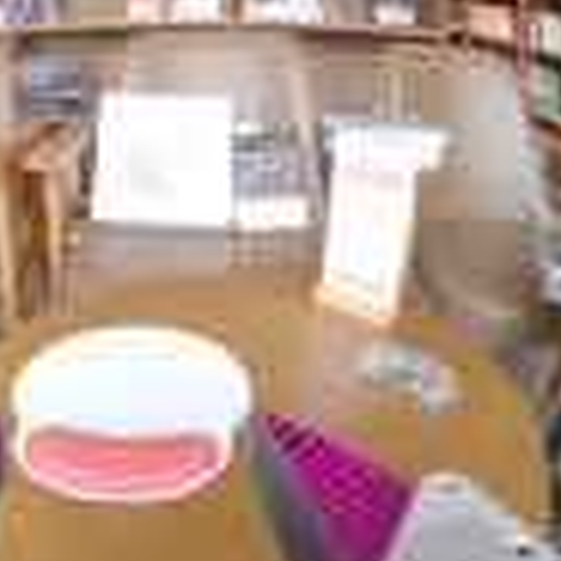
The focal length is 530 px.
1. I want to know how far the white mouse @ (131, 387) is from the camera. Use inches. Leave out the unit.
20.5
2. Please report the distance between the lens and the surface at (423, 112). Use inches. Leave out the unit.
48.6
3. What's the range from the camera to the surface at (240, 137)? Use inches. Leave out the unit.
45.8
